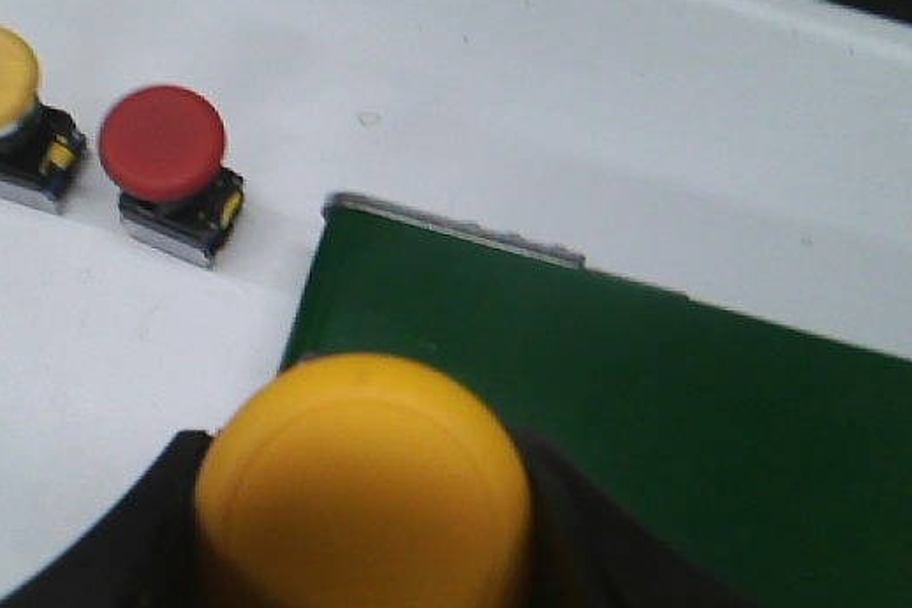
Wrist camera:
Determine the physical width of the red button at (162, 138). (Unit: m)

0.037

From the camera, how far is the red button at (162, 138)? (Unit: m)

0.259

